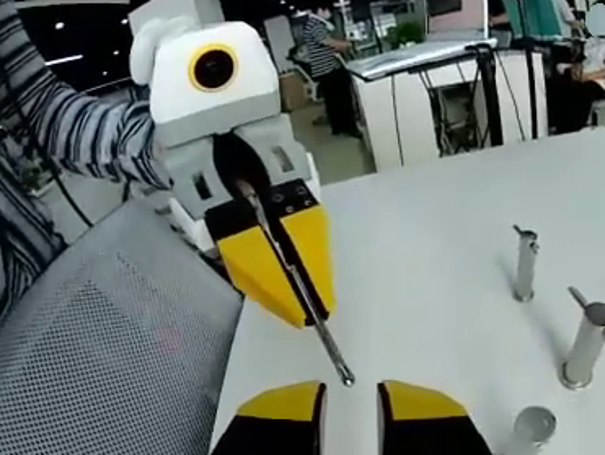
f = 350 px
- Kindly provide the distance between pixel (268,22) and pixel (594,149). Give it in centimetres.
- A straight line from pixel (268,22) to pixel (594,149) would be 513.0 cm long.
- what depth is pixel (203,395) at
Give it in centimetres.
- The depth of pixel (203,395) is 27.0 cm.
- I'd like to know how much farther pixel (511,279) is than pixel (278,173) from where the camera is. Give it in centimetres.
- With pixel (278,173) set to zero depth, pixel (511,279) sits at 8.1 cm.
- Tell which is farther away: pixel (594,149) or pixel (483,297).
- For pixel (594,149) versus pixel (483,297), the deeper object is pixel (594,149).
- Please tell me the depth of pixel (183,163) as seen from the camera. Give it in centimetres.
- From the viewpoint of this photo, pixel (183,163) is 18.3 cm away.
- Camera distance of pixel (268,22)? Give it in centimetres.
- Seen from the camera, pixel (268,22) lies at a depth of 448.9 cm.
